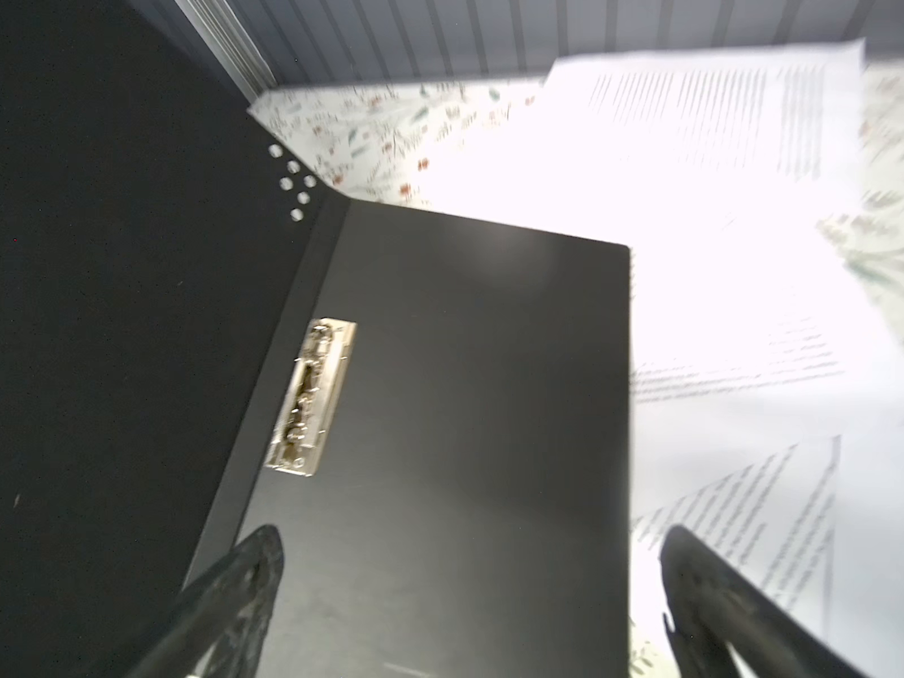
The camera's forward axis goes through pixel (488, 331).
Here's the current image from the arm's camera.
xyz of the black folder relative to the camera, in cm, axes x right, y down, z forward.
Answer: [-17.0, -2.7, 19.7]
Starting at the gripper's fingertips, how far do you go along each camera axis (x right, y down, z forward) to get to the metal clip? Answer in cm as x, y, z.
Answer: [-10.6, 0.1, 15.0]
